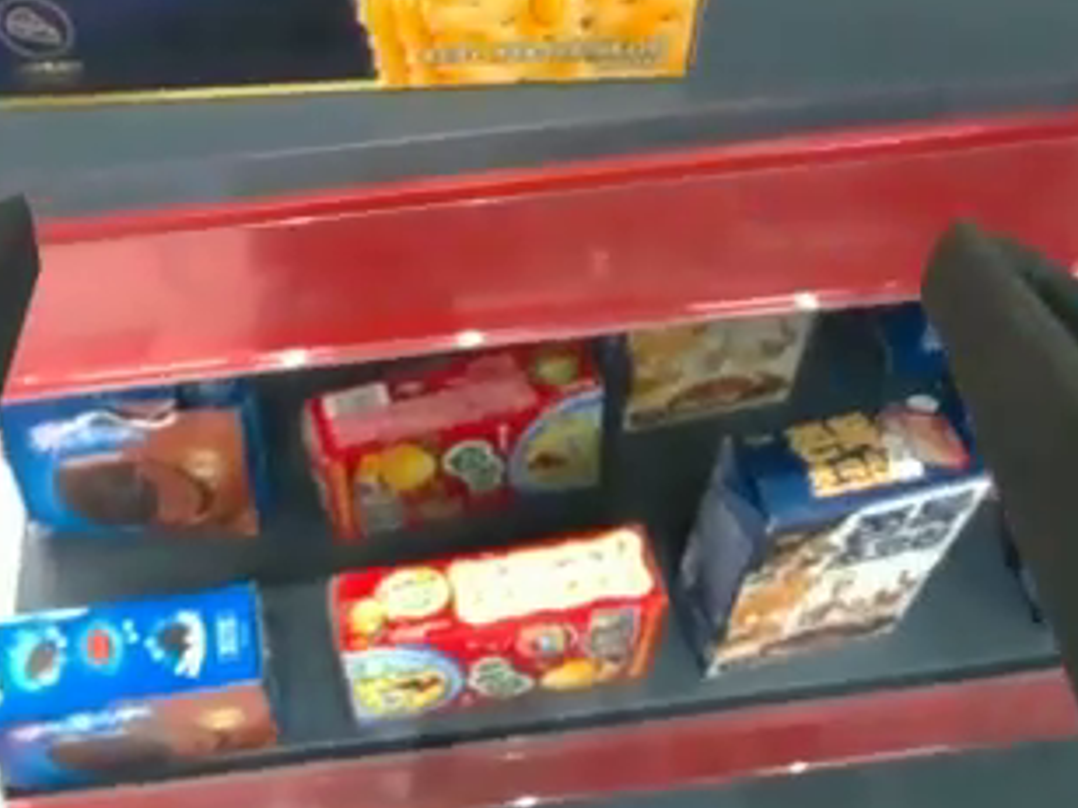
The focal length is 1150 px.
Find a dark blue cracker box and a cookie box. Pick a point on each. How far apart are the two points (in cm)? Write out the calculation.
Dark blue cracker box: at (113, 690), depth ~ 48.5 cm
Cookie box: at (463, 435), depth ~ 56.6 cm
Difference in the image plane ~ 18.3 cm
Depth difference = 56.6 - 48.5 = 8.1 cm
Straight-line distance = sqrt(difference in the image plane**2 + depth difference**2) = sqrt(18.3**2 + 8.1**2) = 20.0 cm
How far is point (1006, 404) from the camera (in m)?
0.111
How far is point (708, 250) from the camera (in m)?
0.251
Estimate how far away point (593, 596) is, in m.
0.504
